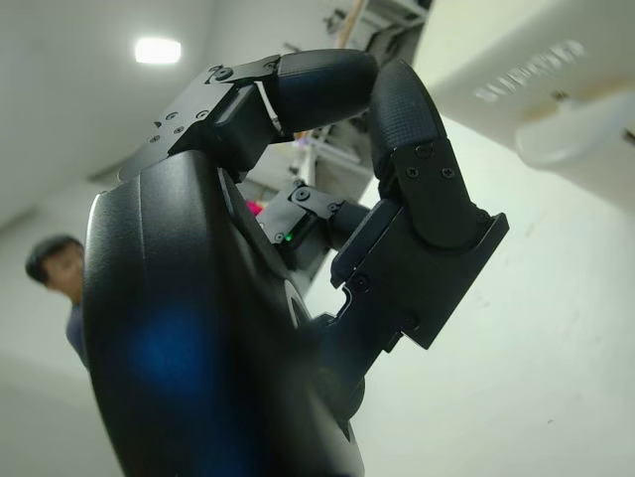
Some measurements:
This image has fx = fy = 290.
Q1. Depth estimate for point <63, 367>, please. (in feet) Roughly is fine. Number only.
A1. 6

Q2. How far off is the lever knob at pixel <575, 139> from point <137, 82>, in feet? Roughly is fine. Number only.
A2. 11

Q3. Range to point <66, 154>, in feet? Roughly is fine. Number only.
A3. 8

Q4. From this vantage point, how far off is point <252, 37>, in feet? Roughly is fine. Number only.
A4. 10

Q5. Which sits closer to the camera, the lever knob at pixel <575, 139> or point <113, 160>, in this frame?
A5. lever knob at pixel <575, 139>

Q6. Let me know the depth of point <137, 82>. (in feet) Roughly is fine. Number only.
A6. 9

